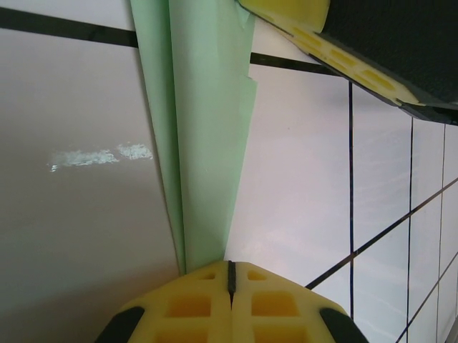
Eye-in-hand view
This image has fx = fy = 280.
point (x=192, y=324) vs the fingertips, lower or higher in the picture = lower
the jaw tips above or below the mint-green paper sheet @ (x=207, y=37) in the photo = below
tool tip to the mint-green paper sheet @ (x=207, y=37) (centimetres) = 7.4
